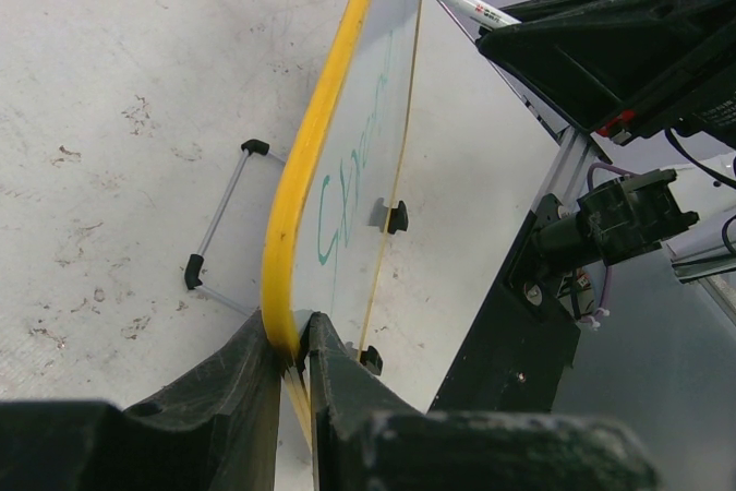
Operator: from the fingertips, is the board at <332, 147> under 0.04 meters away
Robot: no
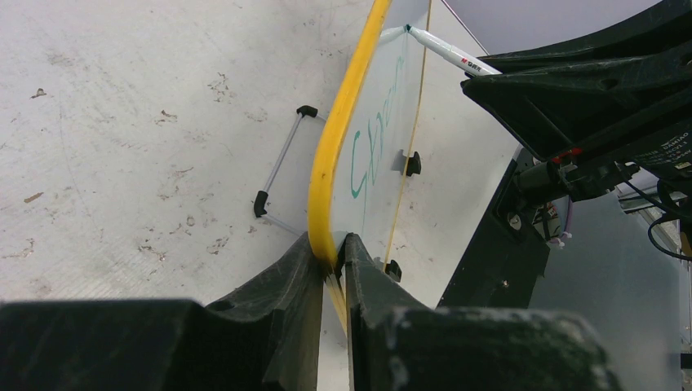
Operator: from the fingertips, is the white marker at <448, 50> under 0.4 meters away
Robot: yes
